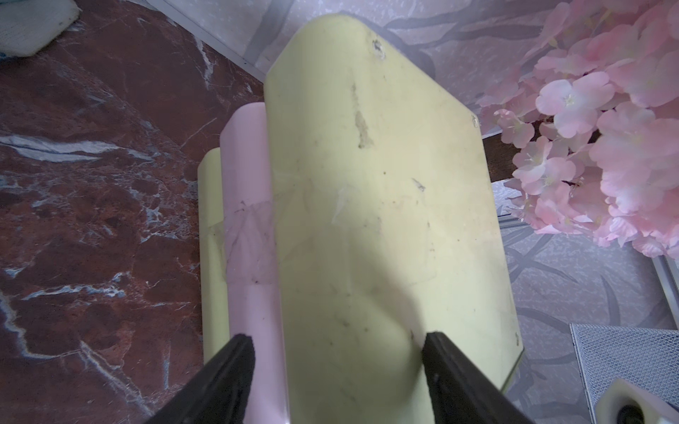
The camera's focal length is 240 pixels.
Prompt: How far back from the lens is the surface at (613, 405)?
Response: 143 mm.

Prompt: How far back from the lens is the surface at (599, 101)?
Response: 165 mm.

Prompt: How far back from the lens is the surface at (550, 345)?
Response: 623 mm.

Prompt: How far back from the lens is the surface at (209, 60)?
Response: 303 mm.

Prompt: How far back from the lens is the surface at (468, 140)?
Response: 186 mm.

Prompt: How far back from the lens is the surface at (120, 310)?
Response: 203 mm.

